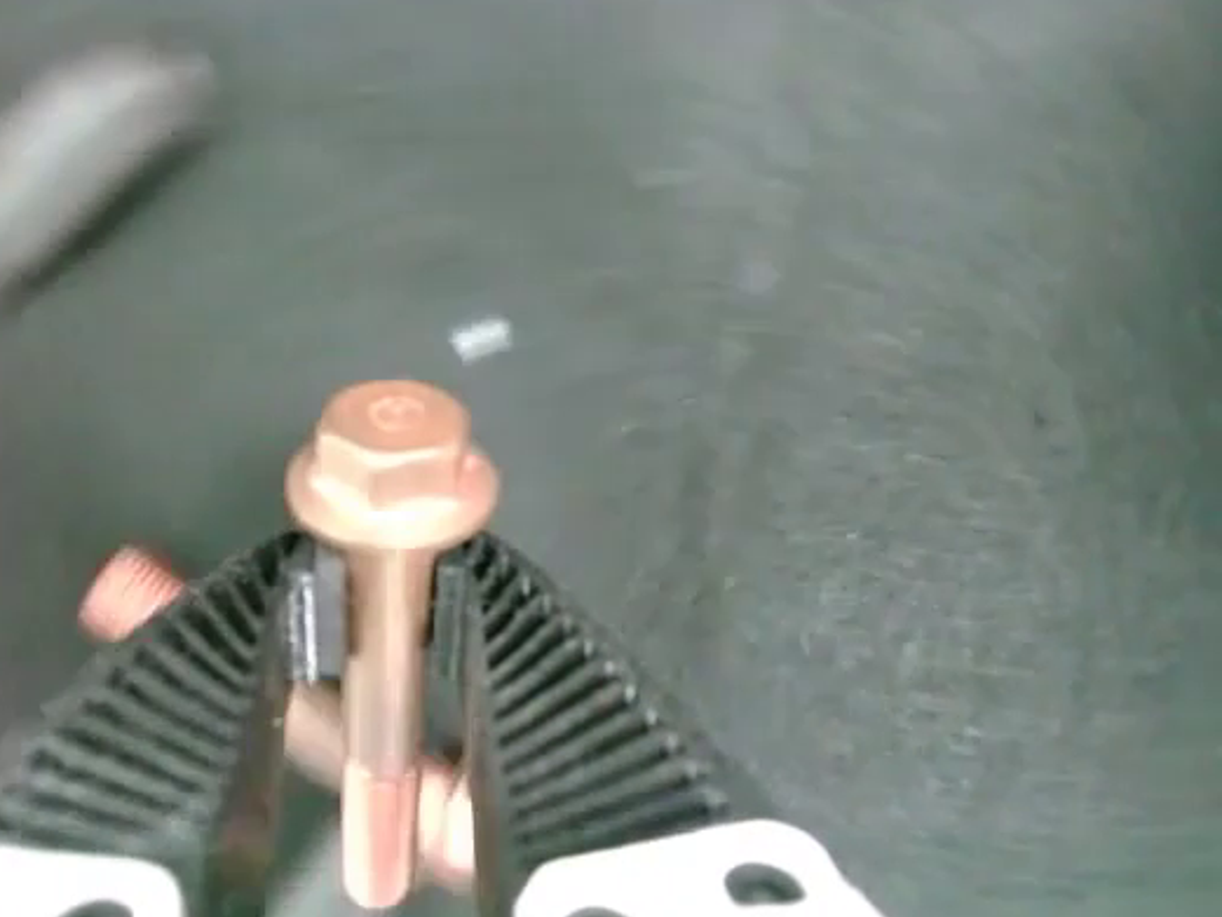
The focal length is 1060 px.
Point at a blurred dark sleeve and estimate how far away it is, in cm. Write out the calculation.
Location: (73, 148)
Opposite edges: (13, 103), (116, 221)
Size in pixels = √((116 − 13)² + (221 − 103)²) = 157 px
Real size ≈ 2.2 cm
Depth = focal length × real size ÷ size in pixels = 1060 × 2.2 ÷ 157 = 14.9 cm
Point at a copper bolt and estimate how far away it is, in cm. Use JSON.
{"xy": [385, 632], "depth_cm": 12.6}
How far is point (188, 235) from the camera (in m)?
0.16
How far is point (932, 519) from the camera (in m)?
0.15
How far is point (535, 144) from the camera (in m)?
0.14
